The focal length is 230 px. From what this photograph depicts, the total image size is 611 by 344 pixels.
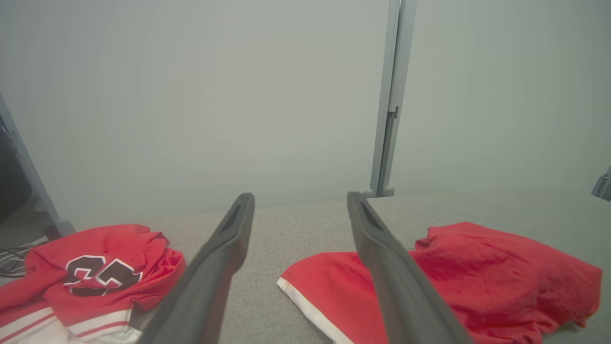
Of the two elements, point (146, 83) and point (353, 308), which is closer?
point (353, 308)

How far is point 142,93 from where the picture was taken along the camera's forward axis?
1.886 ft

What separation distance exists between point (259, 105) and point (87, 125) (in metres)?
0.45

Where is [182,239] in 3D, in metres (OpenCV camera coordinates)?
(-0.196, 0.091, 0.370)

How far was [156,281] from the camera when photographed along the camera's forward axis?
244 mm

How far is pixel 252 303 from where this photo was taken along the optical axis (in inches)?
10.13

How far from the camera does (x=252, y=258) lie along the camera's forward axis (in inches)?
12.59

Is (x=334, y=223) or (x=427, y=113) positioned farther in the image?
(x=427, y=113)

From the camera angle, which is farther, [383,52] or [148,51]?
[383,52]

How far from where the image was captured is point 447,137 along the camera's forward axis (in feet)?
2.48

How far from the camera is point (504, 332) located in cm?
19.0

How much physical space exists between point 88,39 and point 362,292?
76.0 centimetres

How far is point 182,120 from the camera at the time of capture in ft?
2.02

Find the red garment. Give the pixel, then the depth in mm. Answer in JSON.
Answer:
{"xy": [478, 277], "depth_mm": 211}

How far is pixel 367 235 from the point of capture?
0.08 m

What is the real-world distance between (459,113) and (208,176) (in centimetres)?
79.4

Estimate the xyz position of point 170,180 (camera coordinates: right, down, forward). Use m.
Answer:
(-0.392, -0.005, 0.676)

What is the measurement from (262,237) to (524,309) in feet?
1.01
